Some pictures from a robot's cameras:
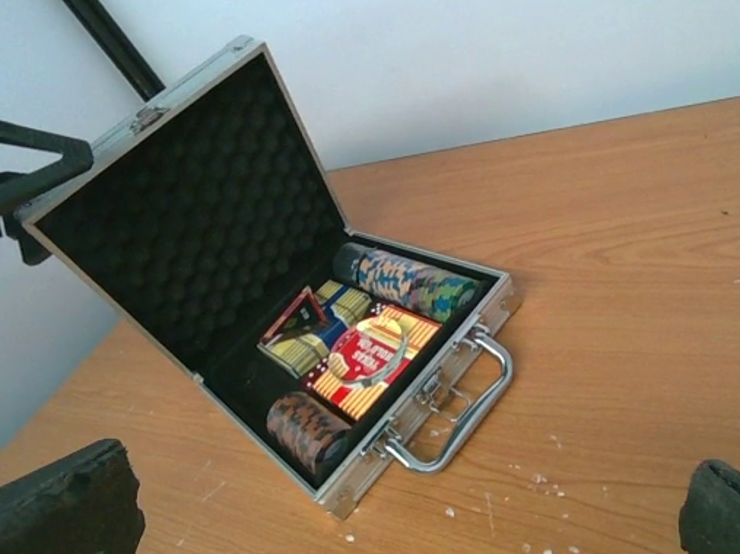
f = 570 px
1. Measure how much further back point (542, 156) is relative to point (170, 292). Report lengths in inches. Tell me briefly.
The gap is 4.0 in.
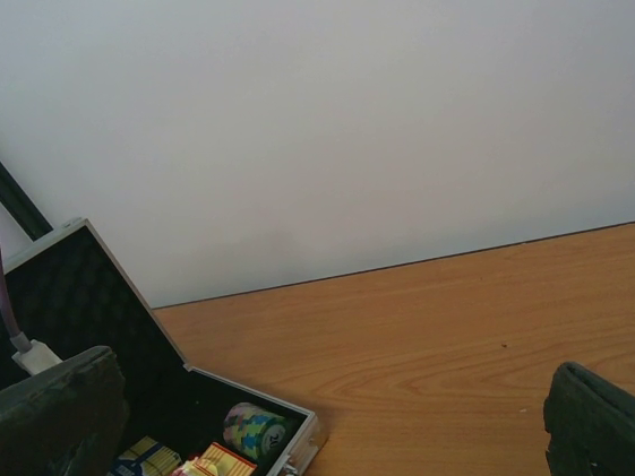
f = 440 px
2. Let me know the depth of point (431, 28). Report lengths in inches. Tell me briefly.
Depth: 16.9 in.
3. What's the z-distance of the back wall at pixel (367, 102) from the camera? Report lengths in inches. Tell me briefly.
The back wall at pixel (367, 102) sits about 19.3 in away.
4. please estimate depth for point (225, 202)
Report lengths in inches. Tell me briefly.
25.1 in, roughly.
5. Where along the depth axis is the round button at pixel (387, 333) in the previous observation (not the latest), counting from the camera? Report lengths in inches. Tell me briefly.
Depth: 17.0 in.
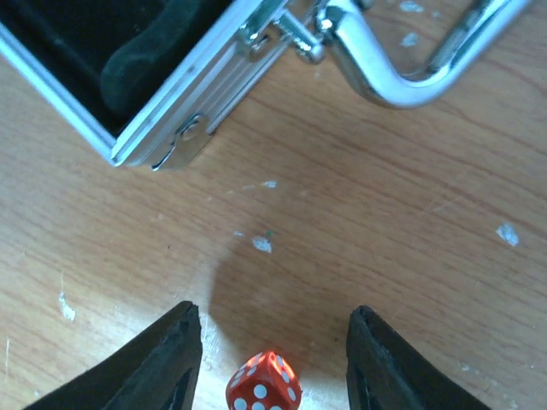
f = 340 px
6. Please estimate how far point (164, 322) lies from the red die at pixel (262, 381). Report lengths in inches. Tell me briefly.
Best guess: 1.2 in.
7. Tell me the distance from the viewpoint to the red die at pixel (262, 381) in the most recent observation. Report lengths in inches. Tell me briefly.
The depth is 3.4 in.
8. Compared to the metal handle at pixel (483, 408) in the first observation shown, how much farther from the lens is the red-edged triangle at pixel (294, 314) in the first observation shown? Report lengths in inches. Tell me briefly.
Estimated 5.7 in.
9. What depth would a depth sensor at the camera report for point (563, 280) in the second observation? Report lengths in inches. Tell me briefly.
Estimated at 16.8 in.
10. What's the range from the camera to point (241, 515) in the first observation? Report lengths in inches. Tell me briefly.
Close to 16.4 in.
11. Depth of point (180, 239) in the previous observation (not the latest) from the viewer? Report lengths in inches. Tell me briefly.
I'd say 27.9 in.
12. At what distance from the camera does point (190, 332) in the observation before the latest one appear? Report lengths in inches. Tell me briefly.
Looks like 26.1 in.
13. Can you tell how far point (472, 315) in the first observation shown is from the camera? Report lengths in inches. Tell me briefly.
It's 15.7 in away.
